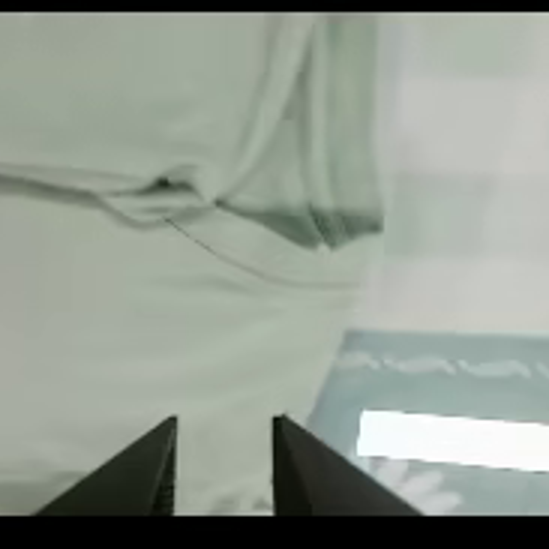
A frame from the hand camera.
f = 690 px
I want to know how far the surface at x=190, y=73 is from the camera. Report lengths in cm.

29.0 centimeters

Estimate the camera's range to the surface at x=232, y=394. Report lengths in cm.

37.1 centimeters

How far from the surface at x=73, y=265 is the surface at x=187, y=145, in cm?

8.7 centimeters

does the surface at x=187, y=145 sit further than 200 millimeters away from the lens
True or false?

True

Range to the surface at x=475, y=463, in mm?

387 millimeters

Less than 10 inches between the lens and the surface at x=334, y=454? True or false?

True

